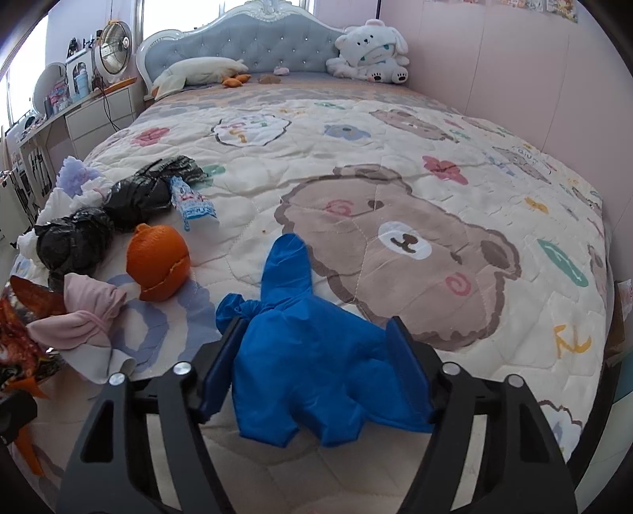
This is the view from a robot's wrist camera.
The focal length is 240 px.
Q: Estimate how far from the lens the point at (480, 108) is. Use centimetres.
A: Somewhere near 107 centimeters.
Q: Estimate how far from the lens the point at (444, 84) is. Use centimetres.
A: Somewhere near 124 centimeters.
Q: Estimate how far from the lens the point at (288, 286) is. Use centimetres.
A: Somewhere near 15 centimeters.
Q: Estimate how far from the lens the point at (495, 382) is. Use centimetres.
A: Somewhere near 6 centimeters.
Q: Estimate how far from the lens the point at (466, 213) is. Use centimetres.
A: Somewhere near 24 centimeters.
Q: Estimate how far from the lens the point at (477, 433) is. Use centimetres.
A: Somewhere near 9 centimeters.
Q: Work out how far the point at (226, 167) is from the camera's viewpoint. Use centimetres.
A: Estimated at 26 centimeters.
